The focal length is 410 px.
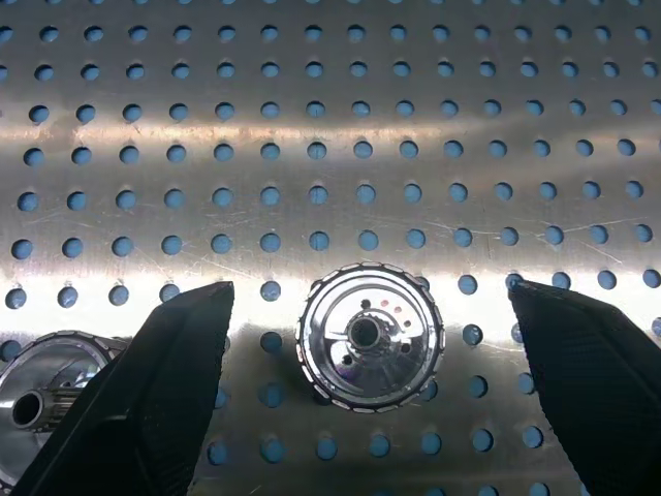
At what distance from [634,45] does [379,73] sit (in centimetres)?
13.3

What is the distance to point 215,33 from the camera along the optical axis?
0.620 ft

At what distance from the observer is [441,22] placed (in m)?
0.198

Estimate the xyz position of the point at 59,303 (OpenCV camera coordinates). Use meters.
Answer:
(-0.102, 0.020, 0.156)

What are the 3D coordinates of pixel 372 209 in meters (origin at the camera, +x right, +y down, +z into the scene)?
(0.020, -0.017, 0.171)

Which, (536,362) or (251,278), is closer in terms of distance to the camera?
(536,362)

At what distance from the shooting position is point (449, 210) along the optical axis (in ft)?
0.570

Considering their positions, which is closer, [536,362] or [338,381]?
[536,362]

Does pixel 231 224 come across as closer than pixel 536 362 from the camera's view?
No

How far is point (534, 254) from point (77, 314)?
0.185 meters

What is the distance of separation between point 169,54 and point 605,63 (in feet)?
0.688

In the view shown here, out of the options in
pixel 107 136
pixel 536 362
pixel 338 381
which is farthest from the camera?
pixel 107 136

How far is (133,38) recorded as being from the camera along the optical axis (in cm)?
18.8

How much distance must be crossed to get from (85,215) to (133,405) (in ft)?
0.429

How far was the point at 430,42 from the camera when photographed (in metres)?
0.195

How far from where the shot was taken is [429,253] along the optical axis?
16.8 cm

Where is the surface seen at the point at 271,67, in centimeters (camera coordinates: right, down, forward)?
(-2.5, -8.3, 18.5)

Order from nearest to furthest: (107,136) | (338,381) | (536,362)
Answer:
(536,362)
(338,381)
(107,136)

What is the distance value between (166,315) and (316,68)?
14.7 centimetres

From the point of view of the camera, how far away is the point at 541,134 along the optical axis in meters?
0.187

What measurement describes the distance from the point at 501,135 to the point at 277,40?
0.113m

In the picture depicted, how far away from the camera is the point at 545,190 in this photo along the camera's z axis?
0.591 ft

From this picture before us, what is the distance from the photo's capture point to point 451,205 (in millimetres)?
175
